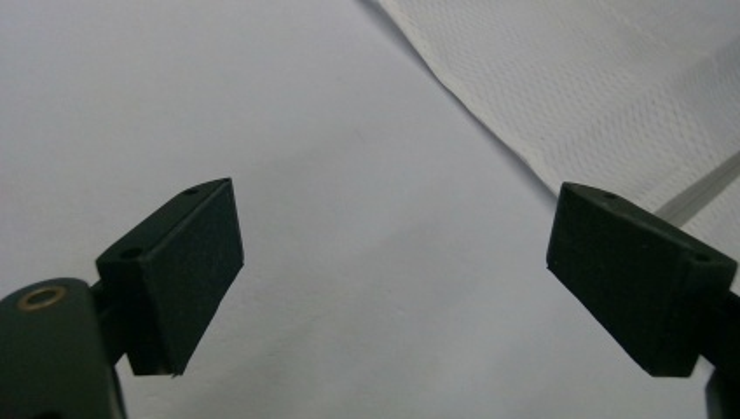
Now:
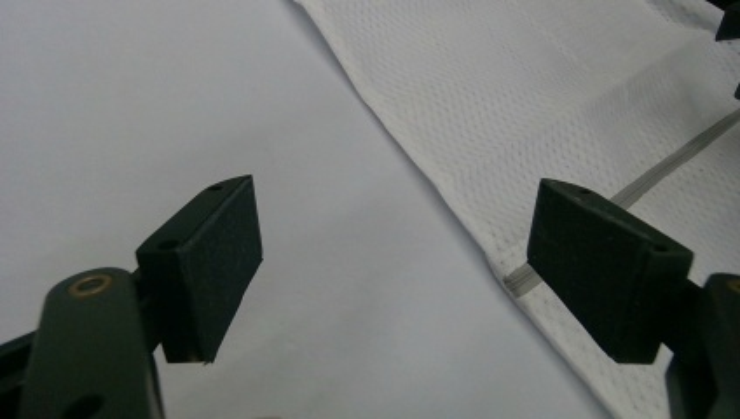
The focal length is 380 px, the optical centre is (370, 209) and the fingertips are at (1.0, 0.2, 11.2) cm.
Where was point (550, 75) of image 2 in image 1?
[629, 53]
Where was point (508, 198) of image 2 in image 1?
[600, 171]
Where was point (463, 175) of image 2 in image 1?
[552, 150]
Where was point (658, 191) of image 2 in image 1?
out of view
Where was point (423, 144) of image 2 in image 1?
[506, 122]
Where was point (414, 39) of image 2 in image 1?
[485, 27]
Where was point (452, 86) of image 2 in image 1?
[528, 68]
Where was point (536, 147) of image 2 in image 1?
[623, 122]
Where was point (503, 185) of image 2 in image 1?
[593, 160]
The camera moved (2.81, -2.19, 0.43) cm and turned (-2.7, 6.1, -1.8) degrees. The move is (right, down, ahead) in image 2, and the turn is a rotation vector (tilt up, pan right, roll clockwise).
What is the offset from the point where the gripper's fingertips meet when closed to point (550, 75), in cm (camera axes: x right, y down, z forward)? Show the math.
In image 1: (629, 53)
Lens distortion: small
With the camera's turn undone = (629, 53) rotated by (2.7, -6.1, 1.8) degrees = (583, 50)
Disparity in x = 583 − 550 = 33 px
Pixels from centre = 583 − 370 = 213 px
Depth = (focal length × move right − pixels from centre × move ahead) / disparity = (380 × 2.81 − 213 × 0.43) / 33 = (1067.8 − 91.59) / 33 = 976.21 / 33 = 29.6 cm
Right of the camera ≈ 14.2 cm
Down from the camera ≈ -10.5 cm
Offset = (right, down, depth) − fingertips = (14.2, -10.5, 29.6) − (1.0, 0.2, 11.2) = (13.2, -10.7, 18.4) cm
Would closing now pinch that exact spot? no
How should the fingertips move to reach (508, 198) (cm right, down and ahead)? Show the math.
In image 1: (600, 171)
Lens distortion: small
With the camera's turn undone = (600, 171) rotated by (2.7, -6.1, 1.8) degrees = (550, 162)
Disparity in x = 550 − 508 = 42 px
Pixels from centre = 550 − 370 = 180 px
Depth = (focal length × move right − pixels from centre × move ahead) / disparity = (380 × 2.81 − 180 × 0.43) / 42 = (1067.8 − 77.4) / 42 = 990.4 / 42 = 23.6 cm
Right of the camera = (x − centre x) × depth / focal length = (508 − 370) × 23.6 / 380 = 8.6 cm
Down from the camera = (y − centre y) × depth / focal length = (198 − 209) × 23.6 / 380 = -0.7 cm
Offset = (right, down, depth) − fingertips = (8.6, -0.7, 23.6) − (1.0, 0.2, 11.2) = (7.6, -0.9, 12.4) cm
Would closing now pinch that exact spot? no
